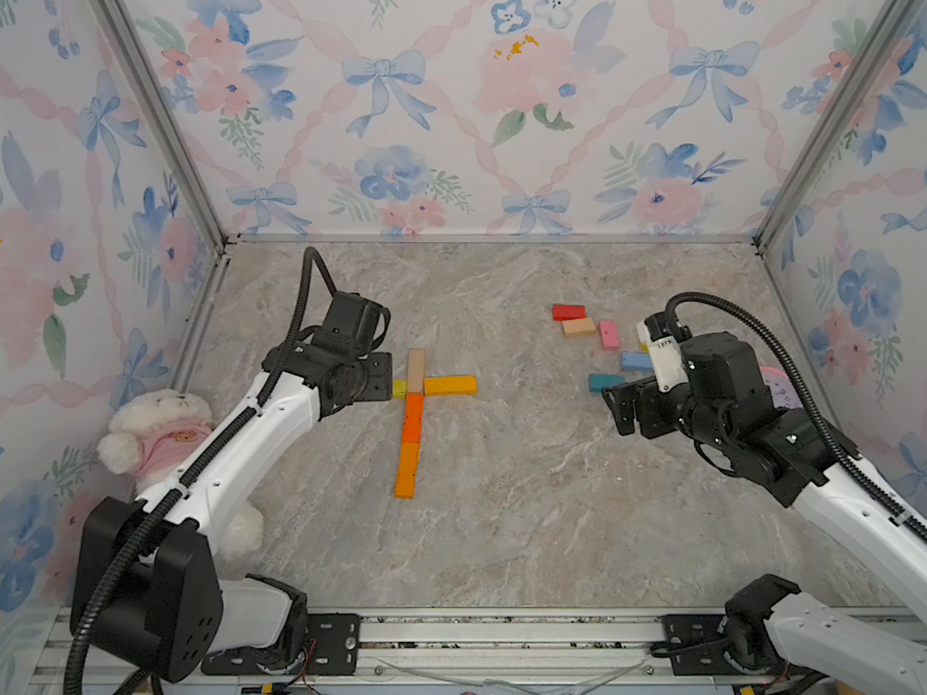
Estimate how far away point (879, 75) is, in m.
0.93
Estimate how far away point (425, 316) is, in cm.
110.0
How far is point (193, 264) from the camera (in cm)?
118.7
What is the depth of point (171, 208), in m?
1.09
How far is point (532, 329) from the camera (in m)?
1.08
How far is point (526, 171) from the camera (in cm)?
113.1
